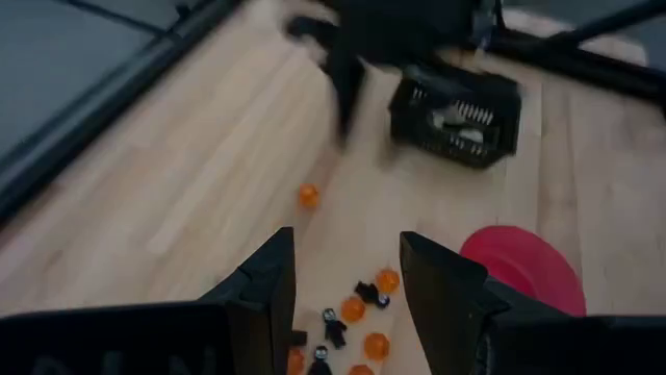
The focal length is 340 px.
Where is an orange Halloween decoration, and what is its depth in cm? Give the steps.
Location: (352, 305)
Opposite edges: (353, 296), (353, 322)
Size in the image = 322 - 296 = 26 px
Actual size ≈ 2.3 cm
Depth = focal length · actual size / size in the image = 340 · 2.3 / 26 = 30.1 cm
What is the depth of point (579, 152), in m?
0.474
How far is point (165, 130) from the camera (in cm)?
42.0
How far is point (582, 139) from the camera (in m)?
0.492
